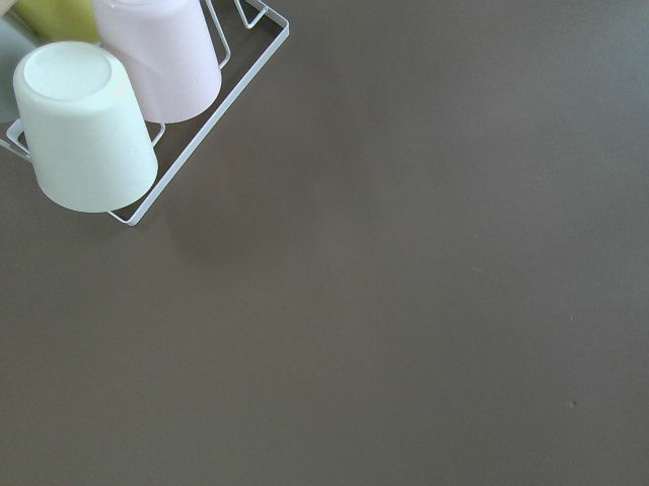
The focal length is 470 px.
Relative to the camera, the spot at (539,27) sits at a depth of 44.5 centimetres.
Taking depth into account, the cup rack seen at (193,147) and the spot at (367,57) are 17.9 centimetres apart.
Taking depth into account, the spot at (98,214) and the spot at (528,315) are 37.9 centimetres apart.
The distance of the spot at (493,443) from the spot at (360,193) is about 23.7 centimetres.
